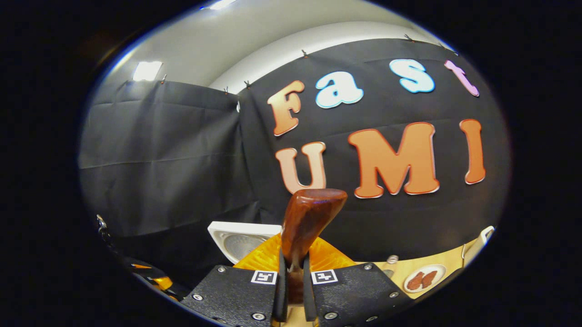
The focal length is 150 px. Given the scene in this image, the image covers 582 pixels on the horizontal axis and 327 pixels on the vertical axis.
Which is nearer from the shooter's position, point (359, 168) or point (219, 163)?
point (359, 168)

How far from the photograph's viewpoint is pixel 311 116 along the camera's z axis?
26.41 inches

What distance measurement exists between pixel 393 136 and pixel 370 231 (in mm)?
478

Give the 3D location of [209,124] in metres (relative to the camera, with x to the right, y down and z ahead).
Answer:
(-0.557, -0.329, 0.842)

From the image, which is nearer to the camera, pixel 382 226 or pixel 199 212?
pixel 382 226

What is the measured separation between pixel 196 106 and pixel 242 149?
19.78 inches

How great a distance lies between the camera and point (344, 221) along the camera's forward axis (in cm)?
61.0

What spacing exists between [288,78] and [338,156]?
0.608 meters

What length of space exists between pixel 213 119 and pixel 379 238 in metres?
1.260

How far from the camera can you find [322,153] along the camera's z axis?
2.144ft

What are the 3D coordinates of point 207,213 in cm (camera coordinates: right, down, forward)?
(-49.6, 31.1, 71.1)

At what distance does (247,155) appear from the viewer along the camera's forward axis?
975mm

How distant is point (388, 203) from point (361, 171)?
0.638 ft

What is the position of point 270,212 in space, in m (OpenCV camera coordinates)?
(-0.137, 0.326, 0.877)

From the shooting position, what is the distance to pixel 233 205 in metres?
0.864

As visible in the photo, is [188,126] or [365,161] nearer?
[365,161]

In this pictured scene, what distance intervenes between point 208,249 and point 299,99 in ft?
4.050

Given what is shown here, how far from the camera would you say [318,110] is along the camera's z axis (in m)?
0.646

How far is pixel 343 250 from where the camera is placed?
23.91 inches

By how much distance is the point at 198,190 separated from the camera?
27.53 inches

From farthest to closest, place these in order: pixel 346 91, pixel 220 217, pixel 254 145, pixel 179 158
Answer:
pixel 254 145
pixel 220 217
pixel 179 158
pixel 346 91

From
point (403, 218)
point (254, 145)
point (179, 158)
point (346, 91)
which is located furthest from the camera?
point (254, 145)

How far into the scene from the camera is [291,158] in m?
0.738
